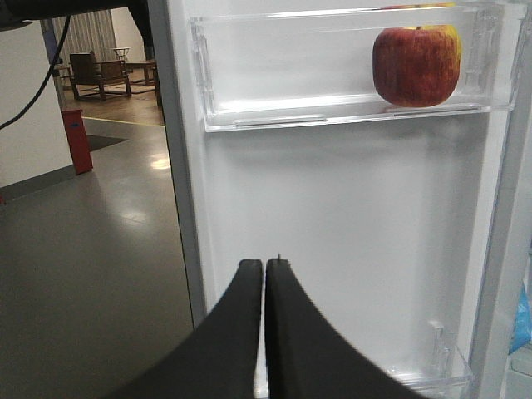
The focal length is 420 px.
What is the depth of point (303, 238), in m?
0.491
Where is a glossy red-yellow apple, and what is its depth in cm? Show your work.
Location: (416, 58)
Opposite edges: (416, 27), (416, 106)
Size in pixels = 106 - 27 = 79 px
Physical size ≈ 6.5 cm
Distance from the camera = focal length · physical size / size in pixels = 420 · 6.5 / 79 = 34.6 cm
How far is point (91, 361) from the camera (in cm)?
165.7
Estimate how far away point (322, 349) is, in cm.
7.4
